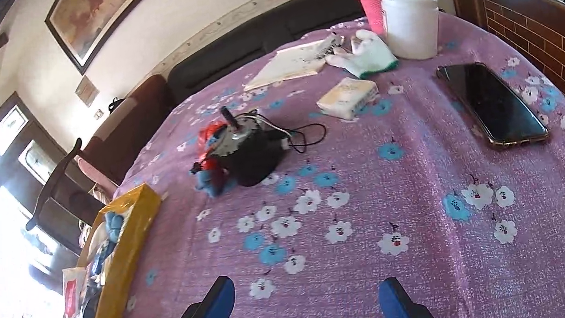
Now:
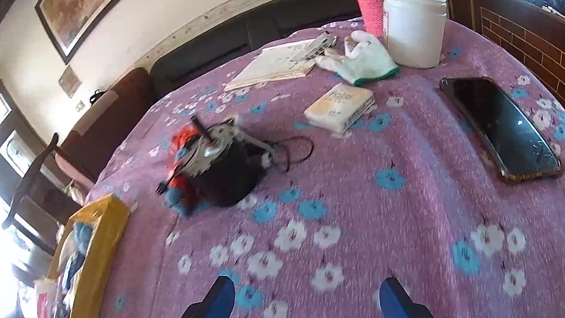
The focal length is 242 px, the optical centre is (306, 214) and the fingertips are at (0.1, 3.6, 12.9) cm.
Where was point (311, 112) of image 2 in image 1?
[322, 103]
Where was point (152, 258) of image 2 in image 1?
[183, 235]
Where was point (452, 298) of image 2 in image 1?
[446, 242]
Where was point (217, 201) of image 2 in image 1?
[244, 180]
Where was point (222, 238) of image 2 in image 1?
[248, 210]
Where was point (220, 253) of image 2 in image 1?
[247, 222]
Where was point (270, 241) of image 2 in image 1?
[290, 208]
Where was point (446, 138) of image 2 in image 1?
[440, 116]
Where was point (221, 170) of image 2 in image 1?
[247, 153]
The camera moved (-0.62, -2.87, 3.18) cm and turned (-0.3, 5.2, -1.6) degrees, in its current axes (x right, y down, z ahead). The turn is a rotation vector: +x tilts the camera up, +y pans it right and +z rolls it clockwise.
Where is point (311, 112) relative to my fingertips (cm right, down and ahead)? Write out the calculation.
In image 1: (322, 103)
Lens distortion: too large to triangulate
Depth ≈ 23.7 cm
Right of the camera ≈ 0.5 cm
Down from the camera ≈ -10.7 cm
Offset = (right, down, depth) − fingertips = (0.5, -10.7, 23.7) − (0.1, 3.6, 12.9) = (0.4, -14.3, 10.8) cm
Would the fingertips close on that exact spot? no
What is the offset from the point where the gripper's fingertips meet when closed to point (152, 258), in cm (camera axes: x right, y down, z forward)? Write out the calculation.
In image 1: (183, 235)
Lens distortion: too large to triangulate
Depth ≈ 22.2 cm
Right of the camera ≈ -16.8 cm
Down from the camera ≈ 4.7 cm
Offset = (right, down, depth) − fingertips = (-16.8, 4.7, 22.2) − (0.1, 3.6, 12.9) = (-16.9, 1.1, 9.3) cm
Would the fingertips close on that exact spot? no
